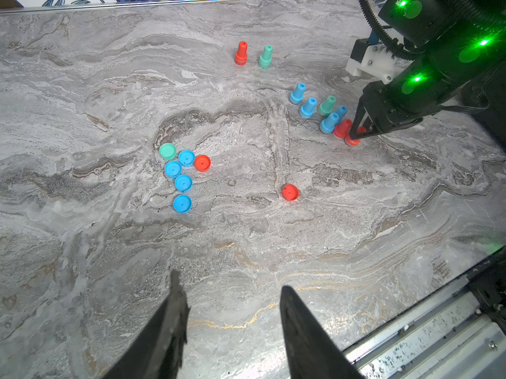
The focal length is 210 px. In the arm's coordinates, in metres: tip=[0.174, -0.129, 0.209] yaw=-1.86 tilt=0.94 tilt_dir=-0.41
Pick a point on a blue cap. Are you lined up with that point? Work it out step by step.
Blue cap: at (182, 203)
Spot straight below the gripper: (209, 294)
Offset right in the image ≈ -0.046 m
Offset up in the image ≈ 0.113 m
Image right, in the arm's axes = (cos(yaw), sin(yaw)) = (cos(-1.86), sin(-1.86)) = (-0.285, -0.958)
Image up, in the arm's axes = (-sin(yaw), cos(yaw)) = (0.958, -0.285)
Move = offset right * image right + offset up * image up = -0.046 * (-0.285, -0.958) + 0.113 * (0.958, -0.285) = (0.121, 0.012) m
Target = tip + move = (0.174, -0.129) + (0.121, 0.012) = (0.295, -0.117) m
Length of the move = sqrt(0.121^2 + 0.012^2) = 0.122 m
Lined up (within 0.02 m)? 0.122 >= 0.02, so no
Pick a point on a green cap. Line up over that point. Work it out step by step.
Green cap: at (167, 150)
Spot straight below the gripper: (209, 294)
Offset right in the image ≈ -0.078 m
Offset up in the image ≈ 0.194 m
Image right, in the arm's axes = (cos(yaw), sin(yaw)) = (cos(-1.86), sin(-1.86)) = (-0.285, -0.958)
Image up, in the arm's axes = (-sin(yaw), cos(yaw)) = (0.958, -0.285)
Move = offset right * image right + offset up * image up = -0.078 * (-0.285, -0.958) + 0.194 * (0.958, -0.285) = (0.208, 0.019) m
Target = tip + move = (0.174, -0.129) + (0.208, 0.019) = (0.382, -0.110) m
Length of the move = sqrt(0.208^2 + 0.019^2) = 0.209 m
Lined up before moving (within 0.02 m)? 0.209 >= 0.02, so no
